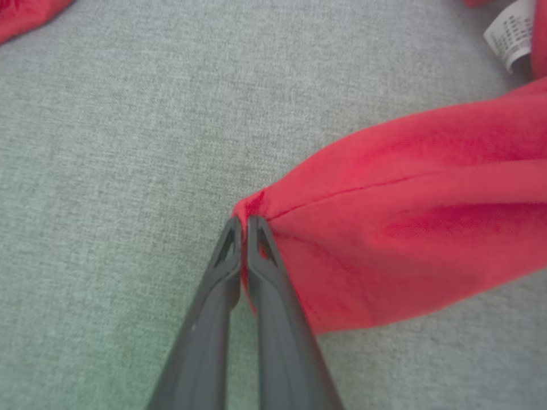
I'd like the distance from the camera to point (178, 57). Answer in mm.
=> 130
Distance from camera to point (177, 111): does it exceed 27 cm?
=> no
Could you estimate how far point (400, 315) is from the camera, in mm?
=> 104
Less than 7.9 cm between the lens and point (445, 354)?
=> no
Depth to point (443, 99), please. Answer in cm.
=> 14.0
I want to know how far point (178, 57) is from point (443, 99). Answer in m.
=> 0.127
